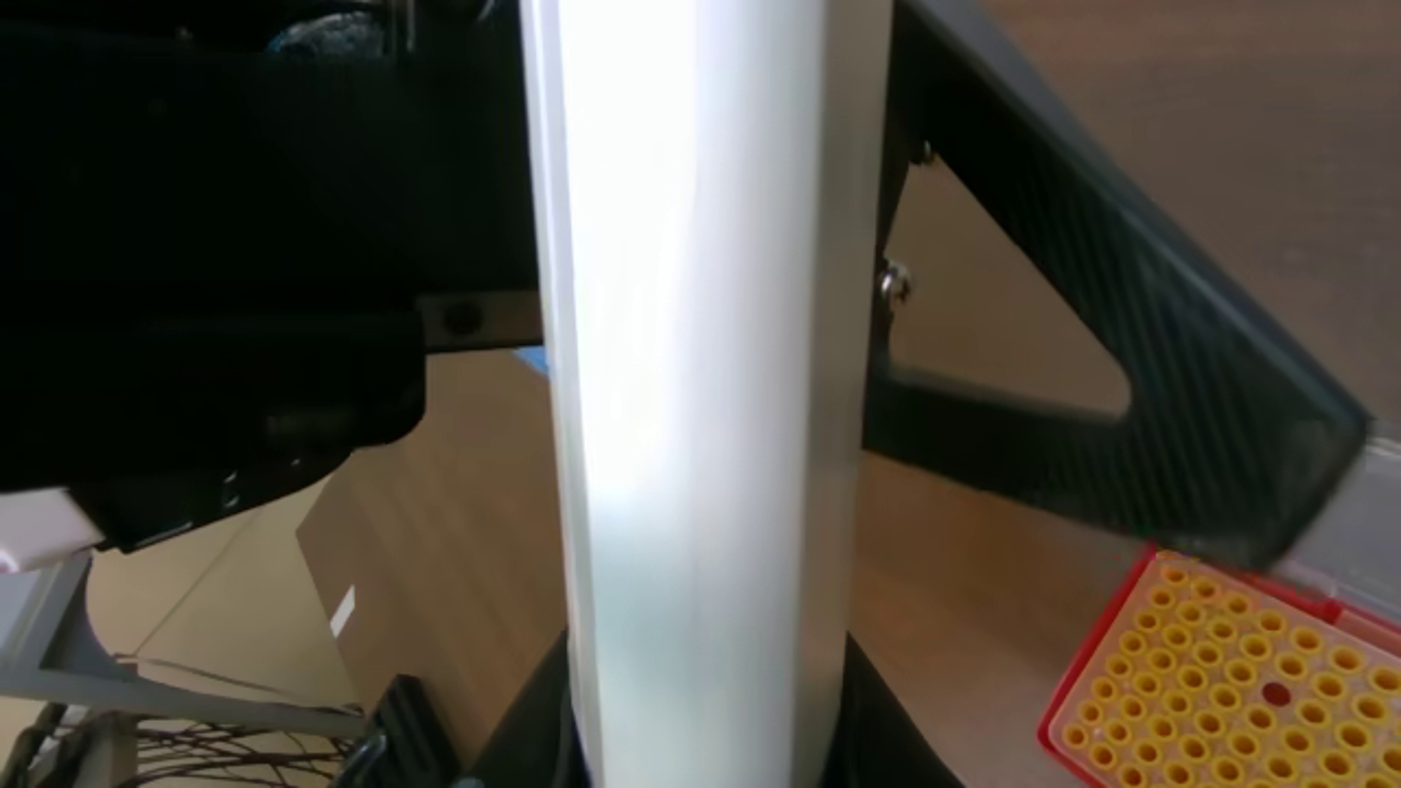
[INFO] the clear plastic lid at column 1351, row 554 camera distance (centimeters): 25
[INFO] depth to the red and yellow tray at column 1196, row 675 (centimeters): 23
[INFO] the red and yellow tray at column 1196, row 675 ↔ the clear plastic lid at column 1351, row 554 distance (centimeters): 9
